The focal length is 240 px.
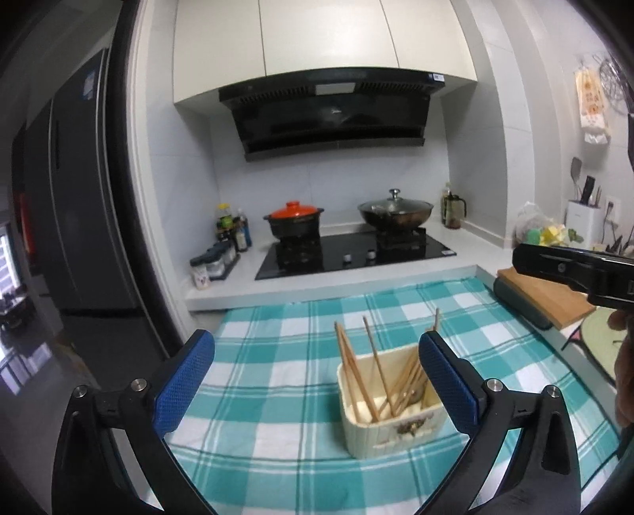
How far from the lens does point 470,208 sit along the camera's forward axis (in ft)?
3.312

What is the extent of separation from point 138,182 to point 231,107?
1.653 feet

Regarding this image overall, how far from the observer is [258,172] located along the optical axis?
3.777ft

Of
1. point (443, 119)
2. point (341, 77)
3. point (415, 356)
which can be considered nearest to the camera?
point (415, 356)

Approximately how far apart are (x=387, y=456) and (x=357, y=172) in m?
1.159

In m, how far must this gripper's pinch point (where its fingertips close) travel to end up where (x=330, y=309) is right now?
0.580

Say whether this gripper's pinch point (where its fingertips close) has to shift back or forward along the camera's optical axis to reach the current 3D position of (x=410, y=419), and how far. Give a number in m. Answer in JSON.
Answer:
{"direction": "forward", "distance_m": 0.108}

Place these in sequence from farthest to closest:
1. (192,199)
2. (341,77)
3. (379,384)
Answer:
(192,199) → (341,77) → (379,384)

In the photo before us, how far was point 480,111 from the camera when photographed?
0.720m

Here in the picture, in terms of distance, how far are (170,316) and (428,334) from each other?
0.815 meters

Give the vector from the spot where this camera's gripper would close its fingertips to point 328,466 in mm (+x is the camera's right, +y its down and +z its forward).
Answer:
(21, 278, 148)

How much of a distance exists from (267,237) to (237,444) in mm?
1058

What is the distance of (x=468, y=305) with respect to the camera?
603 mm

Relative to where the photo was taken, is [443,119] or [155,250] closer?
[155,250]

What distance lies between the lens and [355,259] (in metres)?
0.894

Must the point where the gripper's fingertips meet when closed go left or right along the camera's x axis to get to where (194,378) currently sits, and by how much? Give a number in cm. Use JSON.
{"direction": "left", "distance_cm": 5.1}

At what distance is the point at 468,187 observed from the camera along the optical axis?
0.993m

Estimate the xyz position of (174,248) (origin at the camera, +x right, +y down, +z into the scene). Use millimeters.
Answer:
(-473, -47, 727)

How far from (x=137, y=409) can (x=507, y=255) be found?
1.043 meters

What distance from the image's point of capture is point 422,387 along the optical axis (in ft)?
1.176

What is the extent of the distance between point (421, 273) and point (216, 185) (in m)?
1.032

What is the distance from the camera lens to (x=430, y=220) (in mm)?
1257

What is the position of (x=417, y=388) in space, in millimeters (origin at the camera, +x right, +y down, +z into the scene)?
(179, 219, 359)

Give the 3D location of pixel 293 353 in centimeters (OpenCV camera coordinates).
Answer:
(-5.2, 21.4, 54.9)

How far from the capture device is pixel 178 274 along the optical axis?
0.733 meters

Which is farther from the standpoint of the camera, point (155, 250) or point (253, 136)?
point (253, 136)
